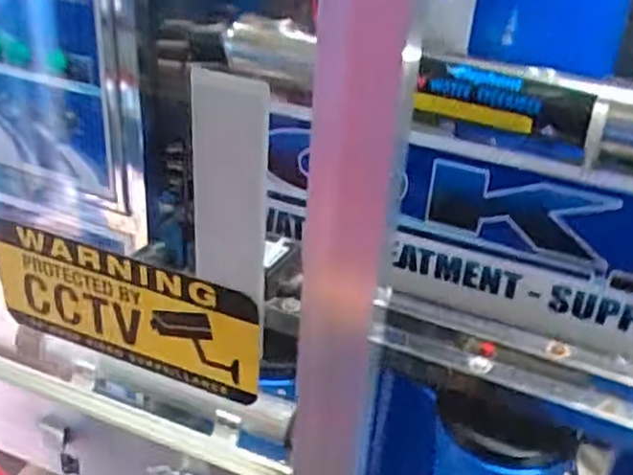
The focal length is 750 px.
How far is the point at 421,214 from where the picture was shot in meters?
0.738

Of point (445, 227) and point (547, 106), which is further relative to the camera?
point (445, 227)

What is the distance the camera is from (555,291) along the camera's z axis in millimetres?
714

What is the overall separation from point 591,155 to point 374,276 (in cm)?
26.1

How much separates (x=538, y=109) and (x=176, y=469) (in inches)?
16.24

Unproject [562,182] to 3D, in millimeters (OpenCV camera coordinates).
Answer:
(216, -48, 661)

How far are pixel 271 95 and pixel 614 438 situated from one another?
17.40 inches

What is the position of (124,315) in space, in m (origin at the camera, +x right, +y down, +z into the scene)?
(-0.143, 0.058, 0.561)

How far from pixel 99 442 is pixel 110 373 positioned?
58mm

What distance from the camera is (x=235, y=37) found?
74.0 cm

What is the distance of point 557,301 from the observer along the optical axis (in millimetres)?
717

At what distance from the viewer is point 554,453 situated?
643mm

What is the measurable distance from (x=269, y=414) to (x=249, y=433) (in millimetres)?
25

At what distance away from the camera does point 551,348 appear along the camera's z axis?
2.244ft

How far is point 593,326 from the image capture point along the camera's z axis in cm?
71.3

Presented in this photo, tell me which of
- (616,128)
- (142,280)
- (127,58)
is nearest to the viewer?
(142,280)

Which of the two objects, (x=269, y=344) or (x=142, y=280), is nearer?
(x=142, y=280)

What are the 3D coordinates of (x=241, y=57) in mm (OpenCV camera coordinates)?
(-76, -183, 765)

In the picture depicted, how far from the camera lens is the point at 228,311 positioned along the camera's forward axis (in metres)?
0.520

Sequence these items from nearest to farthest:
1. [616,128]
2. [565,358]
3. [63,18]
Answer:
[616,128] → [565,358] → [63,18]

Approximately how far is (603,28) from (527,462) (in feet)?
2.047

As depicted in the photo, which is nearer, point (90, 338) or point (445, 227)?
point (90, 338)

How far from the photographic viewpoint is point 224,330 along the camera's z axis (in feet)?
1.727
